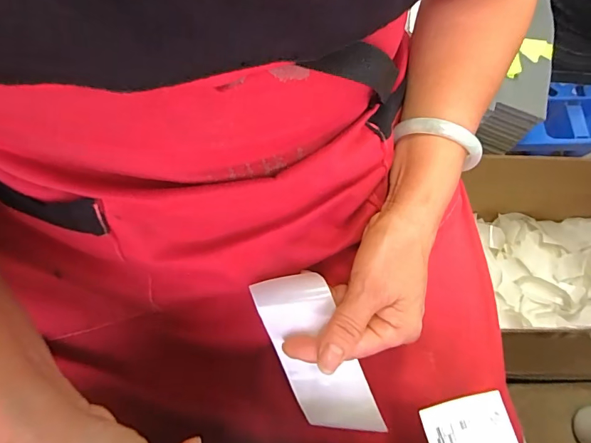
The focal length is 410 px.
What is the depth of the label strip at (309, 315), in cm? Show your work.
Opposite edges: (283, 276), (347, 429)
Actual span ≈ 11.9 cm
Span in the image = √((347 − 283)² + (429 − 276)²) = 166 px
Distance from the camera = focal length × actual span ÷ span in the image = 410 × 11.9 ÷ 166 = 29.4 cm
